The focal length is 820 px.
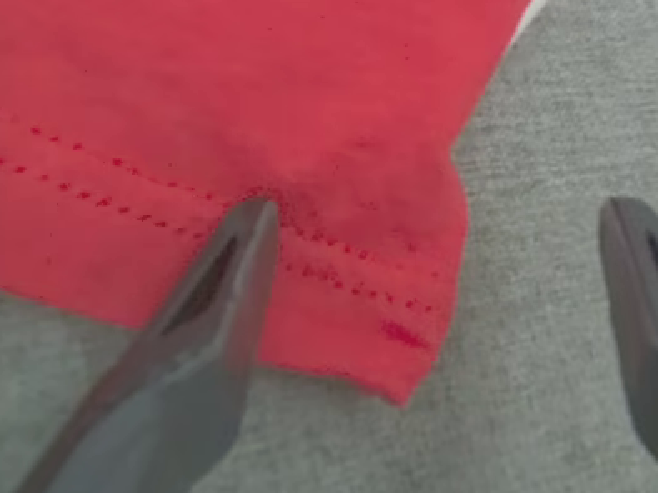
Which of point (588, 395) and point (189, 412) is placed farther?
point (588, 395)

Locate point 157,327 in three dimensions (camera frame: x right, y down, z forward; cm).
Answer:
(-1.7, 0.8, 8.5)

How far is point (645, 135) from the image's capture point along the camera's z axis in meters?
0.135

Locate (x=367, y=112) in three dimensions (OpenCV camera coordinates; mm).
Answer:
(5, -17, 101)

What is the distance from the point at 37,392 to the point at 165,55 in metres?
0.040

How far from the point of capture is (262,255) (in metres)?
0.095

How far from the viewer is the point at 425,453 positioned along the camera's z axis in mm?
111

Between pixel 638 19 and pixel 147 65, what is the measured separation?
94 mm

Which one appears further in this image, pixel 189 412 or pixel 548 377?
pixel 548 377

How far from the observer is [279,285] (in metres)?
0.102

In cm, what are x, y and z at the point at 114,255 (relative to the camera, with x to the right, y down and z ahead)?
(-2.4, 0.1, 9.7)

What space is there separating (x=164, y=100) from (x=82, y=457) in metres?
0.041

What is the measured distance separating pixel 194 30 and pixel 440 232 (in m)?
0.041

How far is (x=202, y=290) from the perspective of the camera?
9.0 cm

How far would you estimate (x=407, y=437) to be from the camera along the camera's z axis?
0.362ft

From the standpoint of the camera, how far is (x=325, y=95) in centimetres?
10.0

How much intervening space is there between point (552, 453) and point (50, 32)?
86 millimetres

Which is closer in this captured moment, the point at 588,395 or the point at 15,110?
the point at 15,110

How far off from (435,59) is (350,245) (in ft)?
0.088

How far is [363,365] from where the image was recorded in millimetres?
106

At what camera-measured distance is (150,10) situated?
9.3cm
